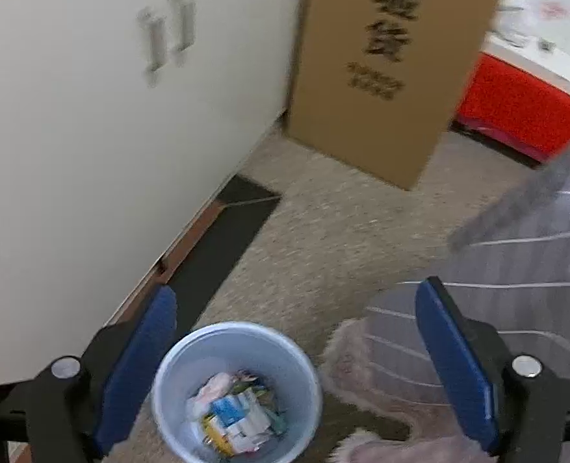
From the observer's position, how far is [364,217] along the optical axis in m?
1.110

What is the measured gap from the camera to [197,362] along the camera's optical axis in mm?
674

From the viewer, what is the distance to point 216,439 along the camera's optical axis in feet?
2.296

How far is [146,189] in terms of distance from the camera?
0.692 m

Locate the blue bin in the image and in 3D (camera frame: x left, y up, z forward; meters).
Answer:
[237,400], at (0.093, -0.336, 0.739)

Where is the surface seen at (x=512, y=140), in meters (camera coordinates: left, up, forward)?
(-0.819, 0.306, 1.245)

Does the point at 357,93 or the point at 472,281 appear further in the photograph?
the point at 357,93

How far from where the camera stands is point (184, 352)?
599 mm

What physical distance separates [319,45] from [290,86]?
0.205 m

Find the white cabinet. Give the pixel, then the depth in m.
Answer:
(31, 139), 0.389 m

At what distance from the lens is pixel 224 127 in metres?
0.873

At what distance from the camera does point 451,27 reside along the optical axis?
30.08 inches

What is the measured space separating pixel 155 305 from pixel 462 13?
0.903m

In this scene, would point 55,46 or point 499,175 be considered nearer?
point 55,46

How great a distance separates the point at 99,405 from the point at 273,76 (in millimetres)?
1017

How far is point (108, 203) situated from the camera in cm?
60.0

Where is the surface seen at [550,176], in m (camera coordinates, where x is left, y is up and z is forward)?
(-0.283, 0.051, 0.356)

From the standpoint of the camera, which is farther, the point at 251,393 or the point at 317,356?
the point at 317,356

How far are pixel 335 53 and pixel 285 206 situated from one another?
43.5cm
